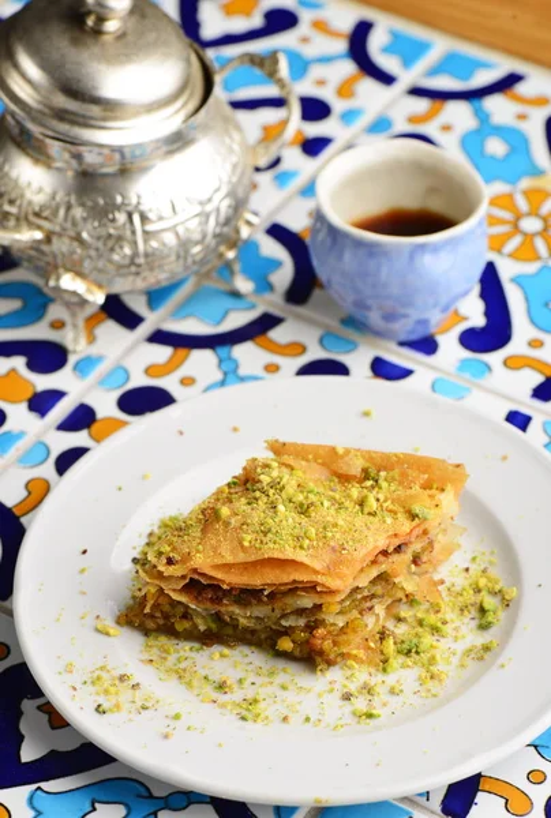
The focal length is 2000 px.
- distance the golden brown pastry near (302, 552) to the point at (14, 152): 20.9 centimeters
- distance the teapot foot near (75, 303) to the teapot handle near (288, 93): 11.9 centimeters
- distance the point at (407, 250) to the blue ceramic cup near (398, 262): 0.6 centimeters
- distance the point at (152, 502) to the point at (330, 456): 6.6 centimeters
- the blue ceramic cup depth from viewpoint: 74.5 centimeters
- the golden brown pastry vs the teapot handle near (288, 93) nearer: the golden brown pastry
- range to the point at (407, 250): 74.2 centimeters
